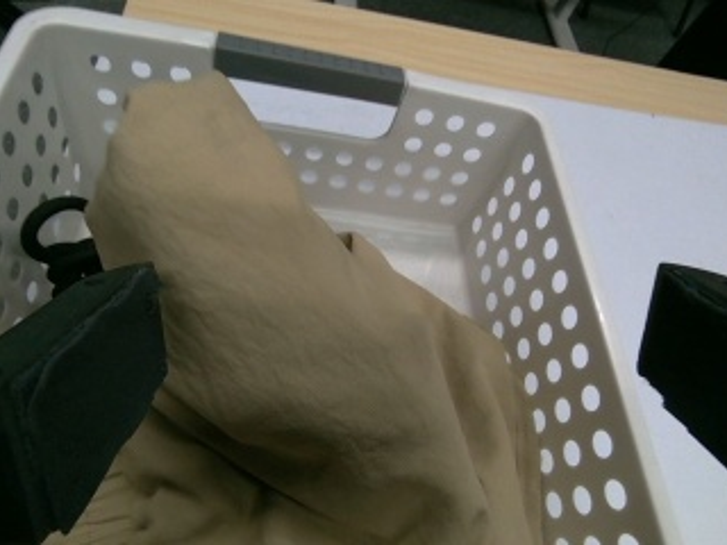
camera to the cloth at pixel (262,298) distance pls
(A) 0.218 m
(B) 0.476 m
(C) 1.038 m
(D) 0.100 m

D

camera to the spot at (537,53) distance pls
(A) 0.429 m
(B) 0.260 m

A

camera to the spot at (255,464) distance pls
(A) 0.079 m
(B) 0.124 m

B

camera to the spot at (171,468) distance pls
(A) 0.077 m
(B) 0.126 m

B

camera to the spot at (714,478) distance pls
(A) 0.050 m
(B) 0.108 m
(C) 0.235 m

C

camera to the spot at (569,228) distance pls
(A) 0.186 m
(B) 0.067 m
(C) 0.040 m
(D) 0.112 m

A

